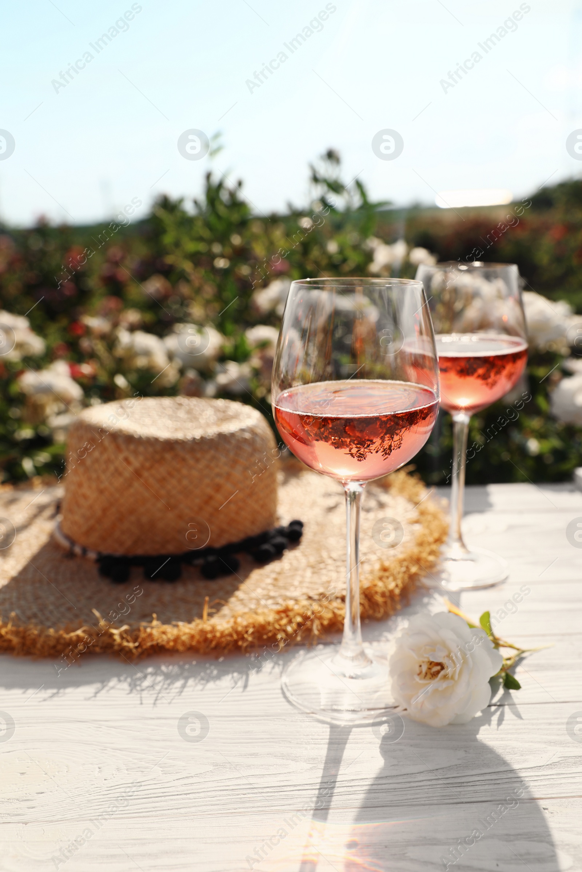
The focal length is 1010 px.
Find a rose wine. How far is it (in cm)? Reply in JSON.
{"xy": [356, 426], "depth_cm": 52.4}
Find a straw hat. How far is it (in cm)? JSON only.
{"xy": [168, 475], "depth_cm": 71.0}
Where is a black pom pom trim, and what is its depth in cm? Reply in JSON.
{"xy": [203, 557], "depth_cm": 70.7}
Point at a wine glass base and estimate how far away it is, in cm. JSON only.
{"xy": [338, 686], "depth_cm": 56.4}
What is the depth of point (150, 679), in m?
0.580
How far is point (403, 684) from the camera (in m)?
0.527
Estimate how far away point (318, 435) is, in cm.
53.3
